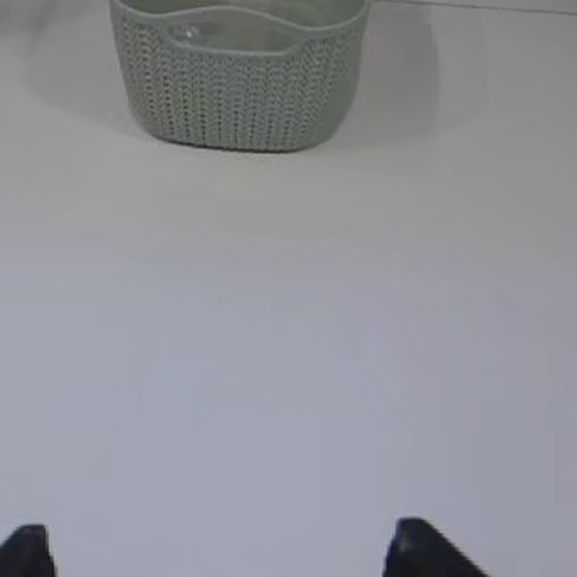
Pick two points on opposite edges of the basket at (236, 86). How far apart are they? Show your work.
Physical span ≈ 14.0 cm
Edge pixels: (123, 76), (357, 76)
Span in pixels = 357 - 123 = 234 px
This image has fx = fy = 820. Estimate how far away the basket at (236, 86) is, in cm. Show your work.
Depth = focal length · physical span / span in pixels = 820 · 14.0 / 234 = 49.1 cm
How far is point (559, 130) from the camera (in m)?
0.55
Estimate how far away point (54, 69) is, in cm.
57.3
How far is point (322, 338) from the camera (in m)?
0.43
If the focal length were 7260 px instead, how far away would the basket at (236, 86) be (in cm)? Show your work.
Depth = focal length · physical span / span in pixels = 7260 · 14.0 / 234 = 434.4 cm
